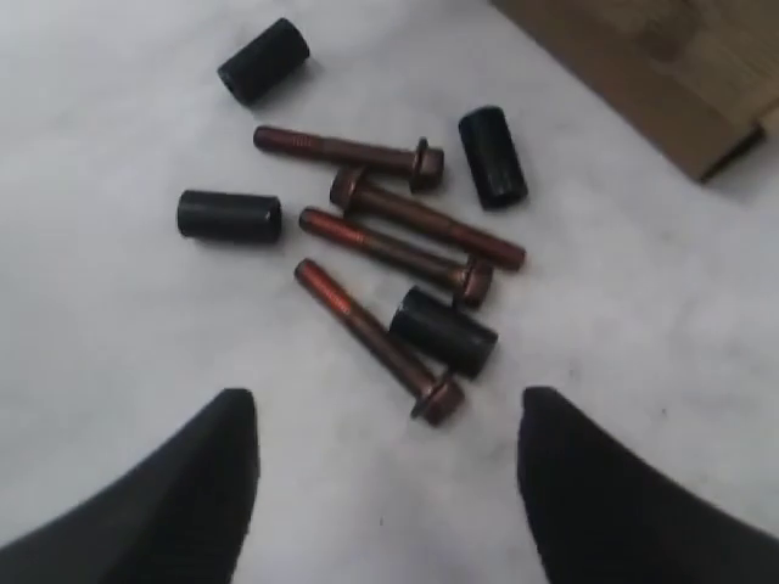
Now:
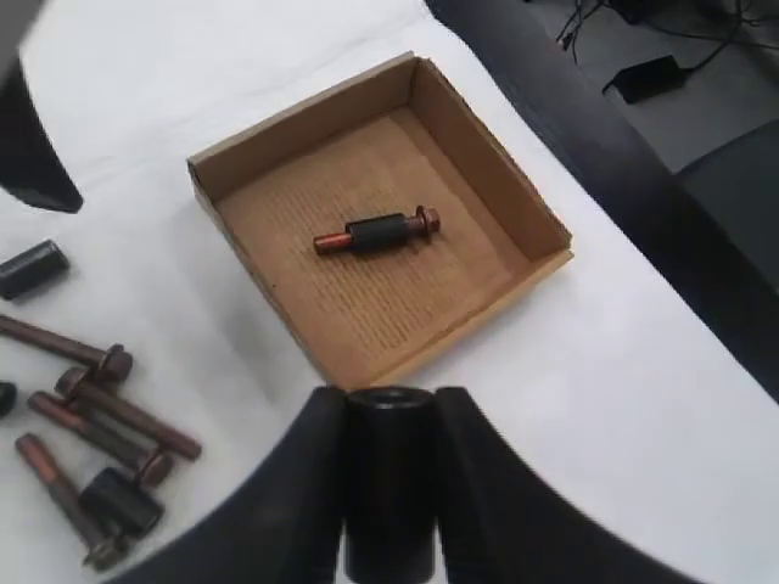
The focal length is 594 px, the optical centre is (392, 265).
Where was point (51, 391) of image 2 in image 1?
[324, 205]
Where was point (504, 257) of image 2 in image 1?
out of view
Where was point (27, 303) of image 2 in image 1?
[268, 109]
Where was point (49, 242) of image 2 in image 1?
[284, 20]
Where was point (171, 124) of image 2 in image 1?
out of view
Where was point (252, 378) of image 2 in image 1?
[566, 167]
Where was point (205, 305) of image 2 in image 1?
[482, 85]
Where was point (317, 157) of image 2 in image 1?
out of view
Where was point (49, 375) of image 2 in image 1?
[316, 186]
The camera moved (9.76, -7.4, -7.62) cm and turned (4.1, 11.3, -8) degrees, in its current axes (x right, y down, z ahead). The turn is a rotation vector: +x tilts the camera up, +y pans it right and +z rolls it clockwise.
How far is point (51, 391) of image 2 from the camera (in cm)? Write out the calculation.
In image 1: (324, 205)
Lens distortion: small
Without the rotation = (324, 205) rotated by (-4.1, -11.3, 8) degrees = (209, 229)
Disparity in y = 229 - 391 = -162 px
Pixels from centre = 229 - 265 = -36 px
Depth = (focal length * move down - pixels from centre * move ahead) / disparity = (594 * (-7.4) - (-36) * (-7.62)) / (-162) = (-4395.6 - 274.32) / (-162) = -4669.92 / (-162) = 28.8 cm
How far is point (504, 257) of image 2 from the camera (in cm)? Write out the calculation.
In image 1: out of view, so can't triangulate
Depth by eye ≈ 36.7 cm
